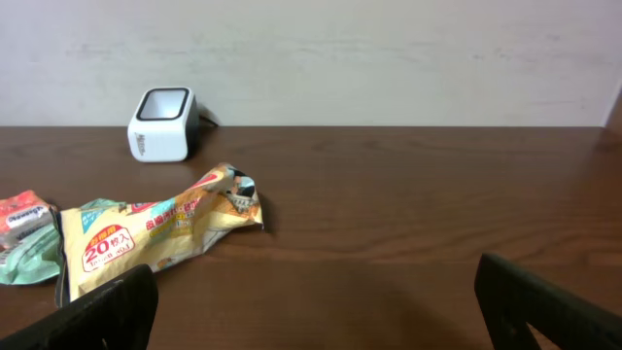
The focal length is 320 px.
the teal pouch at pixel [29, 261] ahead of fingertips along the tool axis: 150 mm.
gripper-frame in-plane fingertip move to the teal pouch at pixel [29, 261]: 253 mm to the left, 118 mm down.
